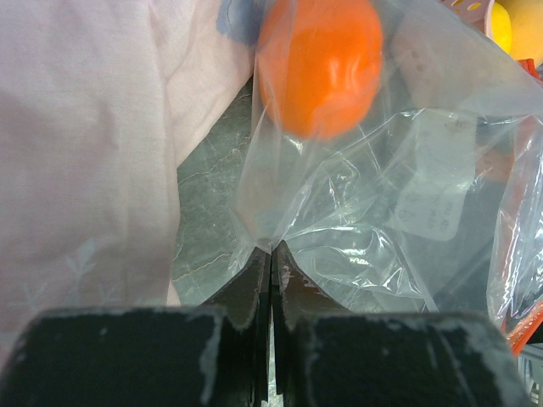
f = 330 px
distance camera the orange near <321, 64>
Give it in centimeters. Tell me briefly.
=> The orange near <321, 64> appears at a camera distance of 16.3 centimeters.
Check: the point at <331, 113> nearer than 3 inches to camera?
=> No
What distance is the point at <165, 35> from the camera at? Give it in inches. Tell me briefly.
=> The point at <165, 35> appears at a camera distance of 5.4 inches.
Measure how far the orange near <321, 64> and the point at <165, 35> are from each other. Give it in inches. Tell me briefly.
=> The distance from the orange near <321, 64> to the point at <165, 35> is 2.9 inches.
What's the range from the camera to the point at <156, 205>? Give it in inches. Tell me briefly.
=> The point at <156, 205> sits 4.7 inches from the camera.
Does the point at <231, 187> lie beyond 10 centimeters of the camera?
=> Yes
